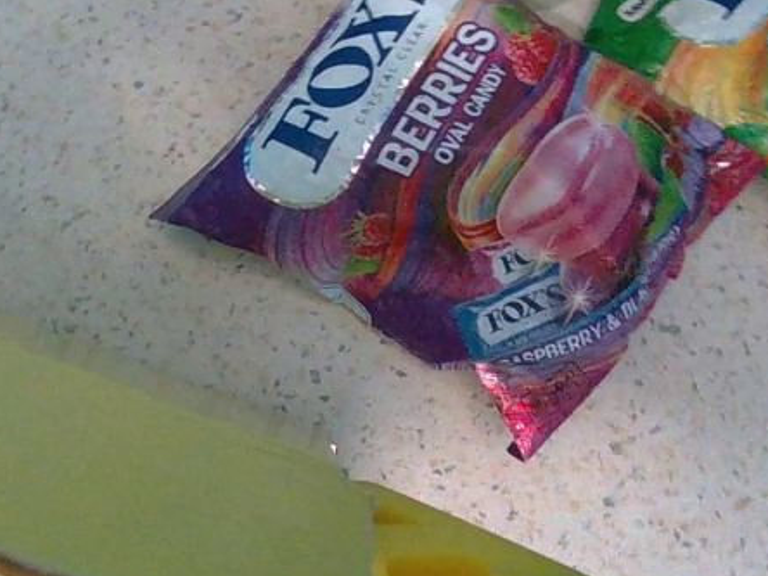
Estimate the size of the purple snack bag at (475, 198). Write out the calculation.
True size: about 12.8 cm
Edges: (287, 74), (647, 311)
Apparent size = sqrt((647 - 287)^2 + (311 - 74)^2) = 431 px
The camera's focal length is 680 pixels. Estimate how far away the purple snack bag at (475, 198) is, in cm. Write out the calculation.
Depth = focal length * true size / apparent size = 680 * 12.8 / 431 = 20.2 cm
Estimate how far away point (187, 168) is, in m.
0.24
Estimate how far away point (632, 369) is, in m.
0.23
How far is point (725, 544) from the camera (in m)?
0.21
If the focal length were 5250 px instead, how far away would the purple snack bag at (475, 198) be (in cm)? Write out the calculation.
Depth = focal length * true size / apparent size = 5250 * 12.8 / 431 = 155.9 cm
